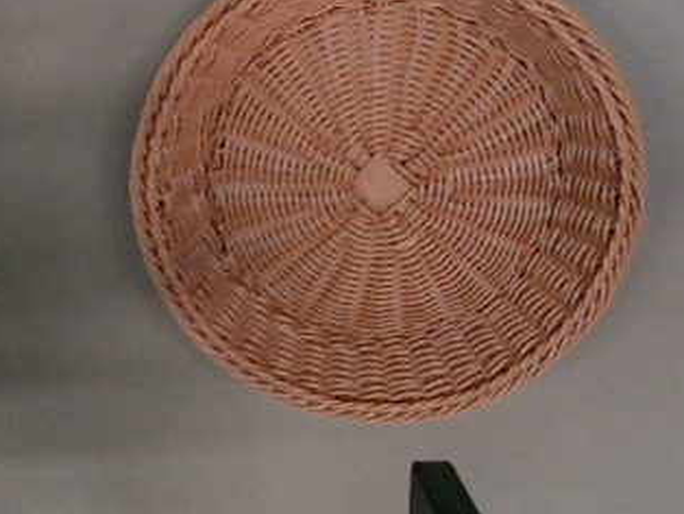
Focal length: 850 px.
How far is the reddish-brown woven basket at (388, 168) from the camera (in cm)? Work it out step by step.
True size ~ 28.9 cm
Opposite edges: (133, 179), (643, 179)
Apparent size = 643 - 133 = 510 px
Distance from the camera = focal length * true size / apparent size = 850 * 28.9 / 510 = 48.2 cm
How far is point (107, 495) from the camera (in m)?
0.640
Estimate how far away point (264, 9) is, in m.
0.473
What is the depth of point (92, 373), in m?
0.606
